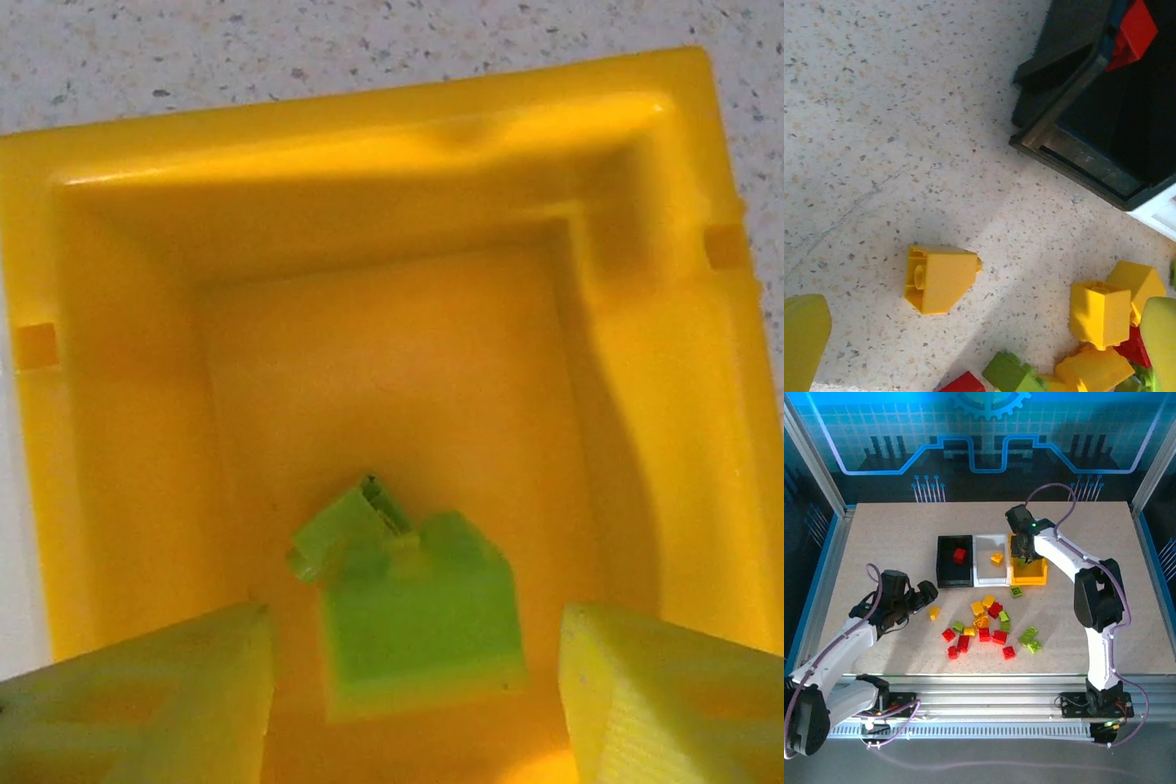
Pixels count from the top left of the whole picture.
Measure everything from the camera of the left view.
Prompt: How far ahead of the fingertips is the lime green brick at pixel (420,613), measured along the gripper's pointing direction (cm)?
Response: 2.5

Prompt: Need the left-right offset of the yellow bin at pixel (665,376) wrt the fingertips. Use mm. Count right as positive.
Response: 48

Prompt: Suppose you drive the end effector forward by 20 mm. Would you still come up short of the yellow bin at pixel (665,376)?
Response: Yes

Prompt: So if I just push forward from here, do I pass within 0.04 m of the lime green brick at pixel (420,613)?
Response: Yes

